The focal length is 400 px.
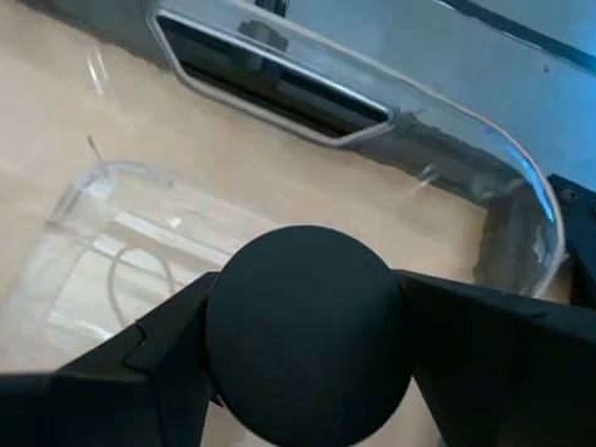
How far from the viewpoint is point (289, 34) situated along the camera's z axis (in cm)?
20.9

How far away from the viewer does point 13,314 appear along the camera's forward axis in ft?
0.53

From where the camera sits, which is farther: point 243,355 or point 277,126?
point 277,126

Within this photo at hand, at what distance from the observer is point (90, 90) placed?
0.20 m

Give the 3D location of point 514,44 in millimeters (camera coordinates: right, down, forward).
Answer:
(145, -121, 280)

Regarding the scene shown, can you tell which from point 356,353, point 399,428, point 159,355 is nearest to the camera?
point 159,355

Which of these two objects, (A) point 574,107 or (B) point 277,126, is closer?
(B) point 277,126

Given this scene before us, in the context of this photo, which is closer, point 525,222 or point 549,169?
point 525,222

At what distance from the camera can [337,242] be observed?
0.09 m

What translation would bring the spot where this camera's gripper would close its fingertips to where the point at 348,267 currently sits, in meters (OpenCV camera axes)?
(0.008, -0.008, -0.020)

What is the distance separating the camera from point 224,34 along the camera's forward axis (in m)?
0.20

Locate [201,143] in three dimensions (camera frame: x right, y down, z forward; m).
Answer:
(-0.049, -0.041, 0.203)

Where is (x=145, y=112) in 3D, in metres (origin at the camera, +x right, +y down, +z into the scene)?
(-0.078, -0.057, 0.201)

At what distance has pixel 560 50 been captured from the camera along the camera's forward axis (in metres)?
0.29

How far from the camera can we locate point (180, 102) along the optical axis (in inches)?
8.16

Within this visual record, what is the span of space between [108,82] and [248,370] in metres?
0.18

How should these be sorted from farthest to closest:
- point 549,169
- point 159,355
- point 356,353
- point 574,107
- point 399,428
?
1. point 574,107
2. point 549,169
3. point 399,428
4. point 356,353
5. point 159,355

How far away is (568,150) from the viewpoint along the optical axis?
26.0cm

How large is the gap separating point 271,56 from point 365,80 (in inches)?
2.04

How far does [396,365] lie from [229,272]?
4.0 cm

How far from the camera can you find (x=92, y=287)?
172 millimetres

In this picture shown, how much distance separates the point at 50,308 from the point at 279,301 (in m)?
0.13

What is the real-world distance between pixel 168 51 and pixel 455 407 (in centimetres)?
20.3

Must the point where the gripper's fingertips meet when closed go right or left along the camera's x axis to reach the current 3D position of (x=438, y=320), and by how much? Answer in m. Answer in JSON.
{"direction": "right", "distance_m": 0.024}

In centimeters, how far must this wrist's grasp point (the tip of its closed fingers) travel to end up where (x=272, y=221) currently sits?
9.4

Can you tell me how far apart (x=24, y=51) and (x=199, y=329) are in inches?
7.86

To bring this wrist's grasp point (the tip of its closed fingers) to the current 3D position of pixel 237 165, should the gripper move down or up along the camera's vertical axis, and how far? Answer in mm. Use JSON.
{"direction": "up", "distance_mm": 47}
